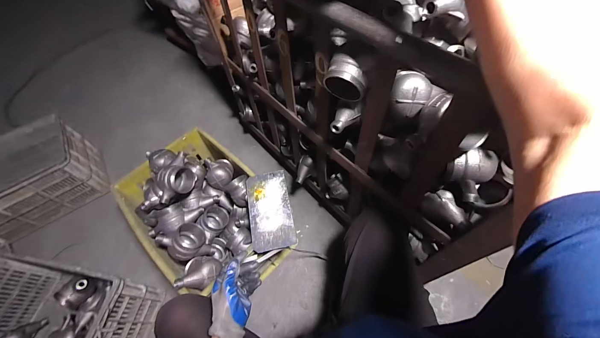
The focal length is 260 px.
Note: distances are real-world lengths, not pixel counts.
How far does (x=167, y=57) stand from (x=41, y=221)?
3.996 feet

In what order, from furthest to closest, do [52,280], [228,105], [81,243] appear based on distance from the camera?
[228,105]
[81,243]
[52,280]

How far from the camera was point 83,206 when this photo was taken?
44.68 inches

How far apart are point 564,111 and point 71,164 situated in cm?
132.8

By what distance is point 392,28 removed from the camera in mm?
349

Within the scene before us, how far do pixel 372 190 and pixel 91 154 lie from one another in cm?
127.5

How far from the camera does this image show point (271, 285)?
0.90 m

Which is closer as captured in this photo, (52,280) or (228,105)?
(52,280)

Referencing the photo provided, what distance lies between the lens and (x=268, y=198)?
764mm

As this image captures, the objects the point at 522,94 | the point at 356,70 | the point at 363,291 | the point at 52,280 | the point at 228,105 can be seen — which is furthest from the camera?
the point at 228,105

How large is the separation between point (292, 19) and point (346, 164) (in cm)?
37.0

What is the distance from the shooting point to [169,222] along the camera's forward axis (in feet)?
2.42

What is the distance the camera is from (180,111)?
1549 millimetres

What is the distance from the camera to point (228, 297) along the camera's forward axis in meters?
0.47

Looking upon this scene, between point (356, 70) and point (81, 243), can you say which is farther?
point (81, 243)

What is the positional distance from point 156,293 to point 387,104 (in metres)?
0.95

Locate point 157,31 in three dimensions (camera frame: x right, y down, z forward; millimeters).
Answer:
(-995, -956, 1791)

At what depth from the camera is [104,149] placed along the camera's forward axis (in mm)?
1268

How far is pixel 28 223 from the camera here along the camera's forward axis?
1040 millimetres

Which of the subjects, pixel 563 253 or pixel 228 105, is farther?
pixel 228 105

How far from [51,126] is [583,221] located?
1.62 meters

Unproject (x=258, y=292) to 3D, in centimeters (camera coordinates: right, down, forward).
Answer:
(-14.2, 42.3, 88.6)

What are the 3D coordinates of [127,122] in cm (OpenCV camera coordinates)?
(-91.9, -24.8, 137.5)
